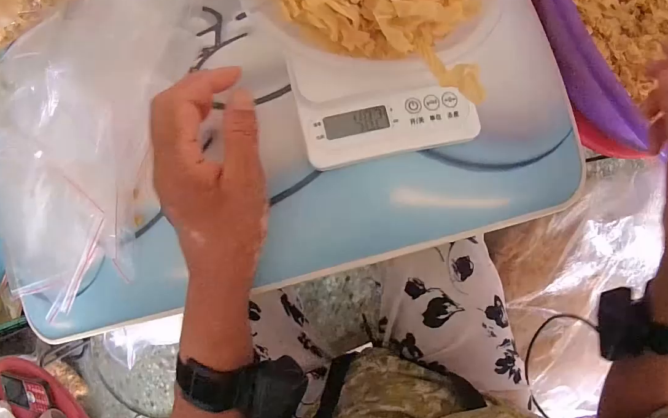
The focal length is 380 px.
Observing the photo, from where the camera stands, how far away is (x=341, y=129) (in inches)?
10.80

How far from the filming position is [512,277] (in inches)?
17.61

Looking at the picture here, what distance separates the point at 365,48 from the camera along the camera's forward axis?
0.217 metres

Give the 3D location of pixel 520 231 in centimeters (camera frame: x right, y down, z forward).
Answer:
(23.8, 2.4, 44.2)

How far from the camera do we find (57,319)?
302 mm

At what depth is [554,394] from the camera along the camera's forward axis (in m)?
0.425

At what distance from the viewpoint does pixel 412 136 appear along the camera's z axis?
0.903 feet

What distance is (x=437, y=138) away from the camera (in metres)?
0.277

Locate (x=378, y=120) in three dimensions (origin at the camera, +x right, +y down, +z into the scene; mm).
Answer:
(32, -66, 278)

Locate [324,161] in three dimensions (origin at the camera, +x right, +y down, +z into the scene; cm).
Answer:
(-0.7, -3.4, 27.3)

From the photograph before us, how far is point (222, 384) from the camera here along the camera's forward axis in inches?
9.33

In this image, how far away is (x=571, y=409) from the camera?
0.414 m
